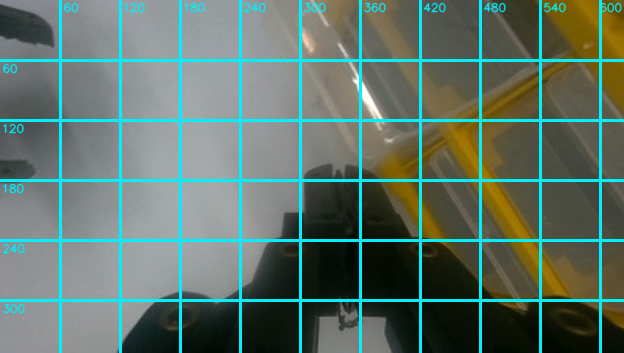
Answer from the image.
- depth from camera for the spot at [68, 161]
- 29.1 centimeters
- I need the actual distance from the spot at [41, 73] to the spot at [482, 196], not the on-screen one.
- 38.1 centimeters
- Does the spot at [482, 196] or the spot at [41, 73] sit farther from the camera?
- the spot at [41, 73]
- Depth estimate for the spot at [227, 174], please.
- 30.6 centimeters
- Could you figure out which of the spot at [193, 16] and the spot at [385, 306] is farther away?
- the spot at [193, 16]
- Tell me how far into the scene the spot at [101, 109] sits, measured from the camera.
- 30.5 centimeters
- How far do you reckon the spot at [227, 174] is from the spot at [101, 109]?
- 13.0 centimeters
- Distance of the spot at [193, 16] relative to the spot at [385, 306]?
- 34.8 centimeters
